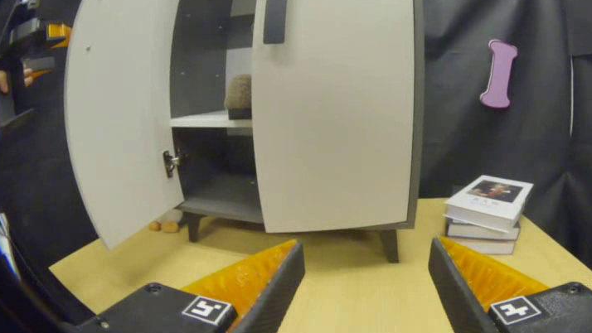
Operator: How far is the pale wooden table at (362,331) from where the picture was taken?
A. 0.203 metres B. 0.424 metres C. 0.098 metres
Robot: B. 0.424 metres
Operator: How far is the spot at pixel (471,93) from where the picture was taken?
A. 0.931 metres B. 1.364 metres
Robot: A. 0.931 metres
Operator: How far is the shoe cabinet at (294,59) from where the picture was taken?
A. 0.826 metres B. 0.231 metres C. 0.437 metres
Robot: C. 0.437 metres
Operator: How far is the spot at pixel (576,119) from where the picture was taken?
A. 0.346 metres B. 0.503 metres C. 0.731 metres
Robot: C. 0.731 metres
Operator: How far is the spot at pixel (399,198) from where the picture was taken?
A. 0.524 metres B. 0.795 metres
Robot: A. 0.524 metres
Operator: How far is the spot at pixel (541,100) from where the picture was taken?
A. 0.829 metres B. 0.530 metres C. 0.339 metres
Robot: A. 0.829 metres
